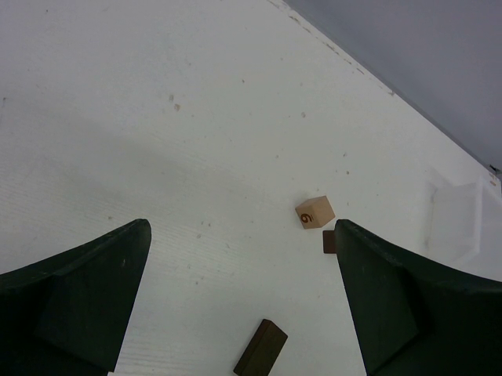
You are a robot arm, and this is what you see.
Going from the bottom of the image toward the top, which do you get to later: the plank at (260,359) or the dark block at (329,242)?
A. the dark block B. the plank
A. the dark block
If the camera turned toward the dark block at (329,242) and badly overshot, from which edge of the view would the dark block at (329,242) leave, right or left?
A. right B. left
B. left
